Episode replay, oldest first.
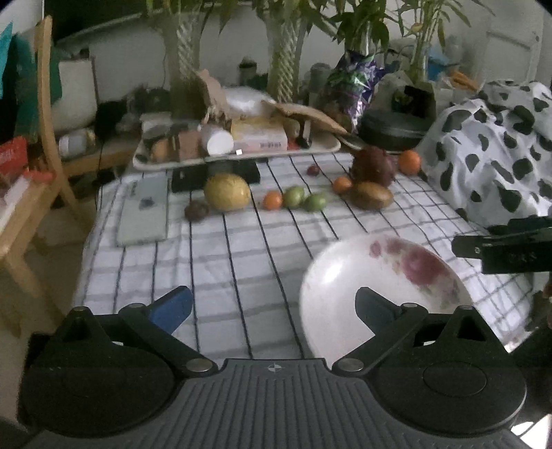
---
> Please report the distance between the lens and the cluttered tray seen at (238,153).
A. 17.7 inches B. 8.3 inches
A
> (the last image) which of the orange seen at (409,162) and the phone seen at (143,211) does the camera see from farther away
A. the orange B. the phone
A
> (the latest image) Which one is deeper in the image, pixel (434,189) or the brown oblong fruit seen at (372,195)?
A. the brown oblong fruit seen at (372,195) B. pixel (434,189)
B
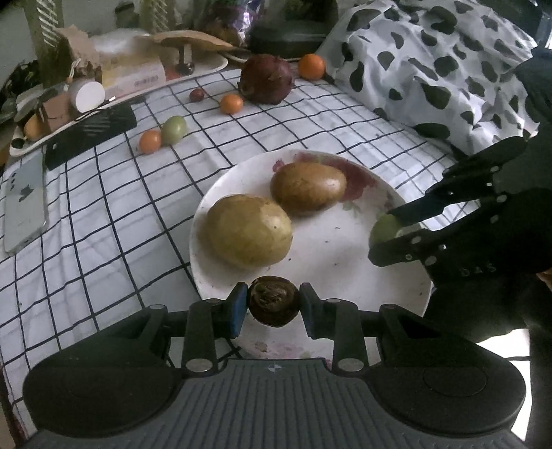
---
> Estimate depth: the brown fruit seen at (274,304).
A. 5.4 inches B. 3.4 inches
A
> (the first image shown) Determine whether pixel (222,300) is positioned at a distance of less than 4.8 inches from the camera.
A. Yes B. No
B
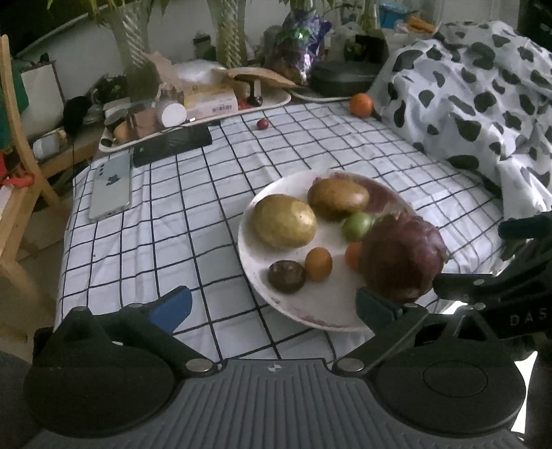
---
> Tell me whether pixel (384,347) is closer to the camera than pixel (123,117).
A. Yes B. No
A
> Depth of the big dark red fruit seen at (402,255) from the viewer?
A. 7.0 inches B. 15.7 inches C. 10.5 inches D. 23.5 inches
A
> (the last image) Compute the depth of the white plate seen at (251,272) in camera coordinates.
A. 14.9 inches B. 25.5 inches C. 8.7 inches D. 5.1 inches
C
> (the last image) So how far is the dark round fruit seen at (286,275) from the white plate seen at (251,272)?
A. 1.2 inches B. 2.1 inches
A
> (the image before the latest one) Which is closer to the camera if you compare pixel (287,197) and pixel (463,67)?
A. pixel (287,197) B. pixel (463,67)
A
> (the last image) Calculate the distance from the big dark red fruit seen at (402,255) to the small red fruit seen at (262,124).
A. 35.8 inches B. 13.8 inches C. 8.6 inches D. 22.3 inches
B
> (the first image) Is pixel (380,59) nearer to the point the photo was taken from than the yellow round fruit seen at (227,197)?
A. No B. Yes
A
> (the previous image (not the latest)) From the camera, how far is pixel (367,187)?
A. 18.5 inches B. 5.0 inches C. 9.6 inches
C
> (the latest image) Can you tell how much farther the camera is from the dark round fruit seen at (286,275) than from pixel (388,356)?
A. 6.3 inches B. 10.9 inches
A
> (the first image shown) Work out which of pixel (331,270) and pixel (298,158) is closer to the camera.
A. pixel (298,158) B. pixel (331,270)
B
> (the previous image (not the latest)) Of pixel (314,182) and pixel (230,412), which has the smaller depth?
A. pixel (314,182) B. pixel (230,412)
B
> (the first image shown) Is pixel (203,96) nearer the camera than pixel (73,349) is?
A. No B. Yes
A
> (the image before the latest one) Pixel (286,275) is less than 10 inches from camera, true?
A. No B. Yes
B
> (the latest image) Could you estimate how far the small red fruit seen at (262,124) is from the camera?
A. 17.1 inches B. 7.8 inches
A
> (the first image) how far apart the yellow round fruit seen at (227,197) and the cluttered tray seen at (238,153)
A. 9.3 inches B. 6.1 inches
B
